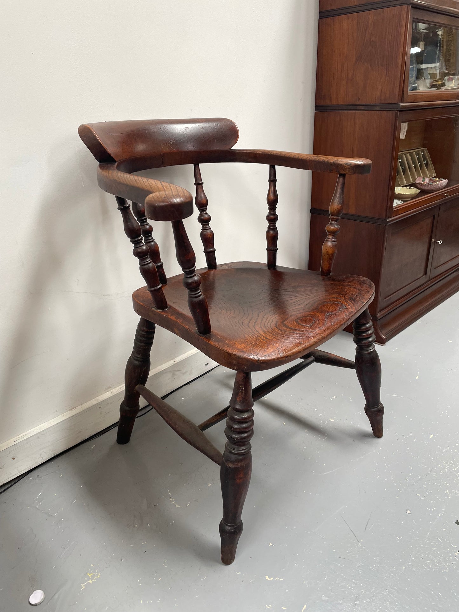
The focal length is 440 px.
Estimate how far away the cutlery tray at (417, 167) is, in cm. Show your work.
Edge pixels: (396, 173), (435, 173)
True size ≈ 17.3 cm
Size in pixels = 435 - 396 = 39 px
Depth = focal length * true size / size in pixels = 440 * 17.3 / 39 = 195.2 cm
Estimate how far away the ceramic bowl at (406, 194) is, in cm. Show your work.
Edge pixels: (394, 192), (419, 192)
True size ≈ 10.5 cm
Size in pixels = 419 - 394 = 25 px
Depth = focal length * true size / size in pixels = 440 * 10.5 / 25 = 184.8 cm
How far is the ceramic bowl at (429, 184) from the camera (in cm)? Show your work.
Edge pixels: (414, 182), (447, 183)
True size ≈ 14.4 cm
Size in pixels = sqrt((447 - 414)^2 + (183 - 182)^2) = 33 px
Depth = focal length * true size / size in pixels = 440 * 14.4 / 33 = 192.0 cm
